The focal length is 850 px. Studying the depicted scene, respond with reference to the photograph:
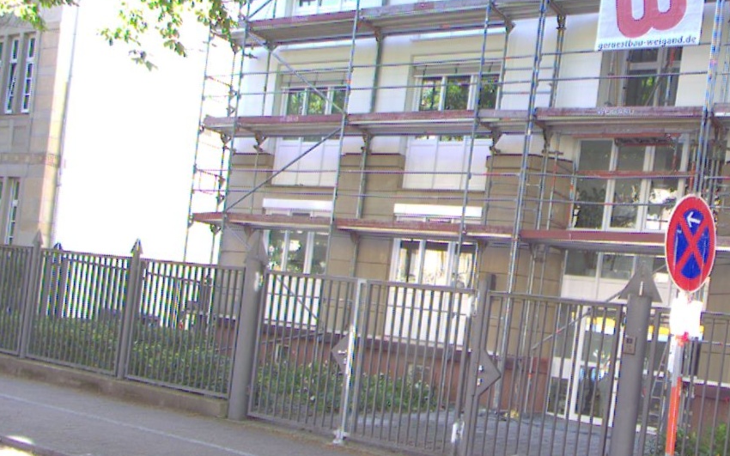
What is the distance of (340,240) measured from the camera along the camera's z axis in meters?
18.7

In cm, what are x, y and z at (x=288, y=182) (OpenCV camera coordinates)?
(-164, -94, 2018)

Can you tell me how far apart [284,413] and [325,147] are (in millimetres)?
7988

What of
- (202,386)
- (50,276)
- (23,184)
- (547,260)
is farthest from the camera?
(23,184)

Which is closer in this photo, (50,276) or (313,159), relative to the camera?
(50,276)

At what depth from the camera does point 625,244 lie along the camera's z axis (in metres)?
13.4

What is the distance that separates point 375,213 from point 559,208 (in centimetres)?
409

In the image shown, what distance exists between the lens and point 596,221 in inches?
657

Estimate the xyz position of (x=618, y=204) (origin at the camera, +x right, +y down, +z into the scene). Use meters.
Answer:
(4.96, -0.48, 16.26)

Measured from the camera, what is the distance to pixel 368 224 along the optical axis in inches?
662

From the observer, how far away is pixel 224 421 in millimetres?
11346

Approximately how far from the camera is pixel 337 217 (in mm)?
18781

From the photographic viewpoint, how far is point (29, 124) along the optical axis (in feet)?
87.4

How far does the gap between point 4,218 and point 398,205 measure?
14.2 metres

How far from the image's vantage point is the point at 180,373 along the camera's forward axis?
12.4 m

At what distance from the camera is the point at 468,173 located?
1539 centimetres

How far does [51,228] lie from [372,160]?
11.8 metres

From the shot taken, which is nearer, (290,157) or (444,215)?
(444,215)

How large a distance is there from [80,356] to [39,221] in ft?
41.2

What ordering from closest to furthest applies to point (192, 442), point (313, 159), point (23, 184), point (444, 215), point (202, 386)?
point (192, 442), point (202, 386), point (444, 215), point (313, 159), point (23, 184)

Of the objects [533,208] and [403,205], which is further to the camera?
[403,205]

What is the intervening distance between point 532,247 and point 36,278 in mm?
8148

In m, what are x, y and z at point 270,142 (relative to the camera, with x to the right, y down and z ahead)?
(-2.04, -1.81, 20.48)
